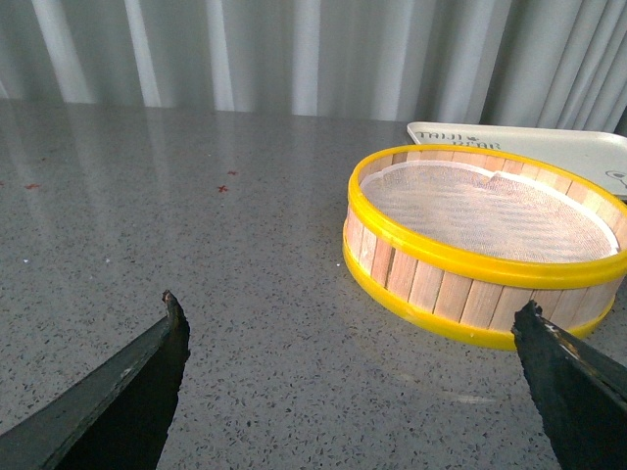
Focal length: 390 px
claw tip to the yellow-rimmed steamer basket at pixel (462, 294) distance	0.166 metres.
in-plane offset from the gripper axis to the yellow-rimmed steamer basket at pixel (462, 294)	0.085 metres right, 0.082 metres down.
